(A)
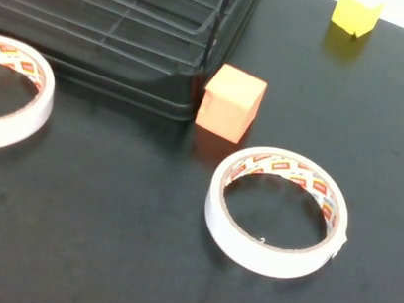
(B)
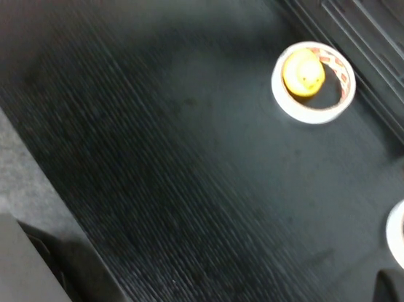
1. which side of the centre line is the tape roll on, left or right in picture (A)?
right
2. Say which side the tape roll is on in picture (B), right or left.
right
